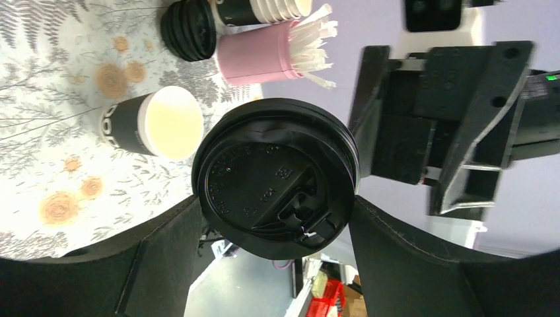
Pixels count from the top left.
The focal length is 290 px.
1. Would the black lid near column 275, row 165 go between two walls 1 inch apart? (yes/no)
No
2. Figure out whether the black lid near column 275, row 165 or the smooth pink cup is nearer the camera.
The black lid
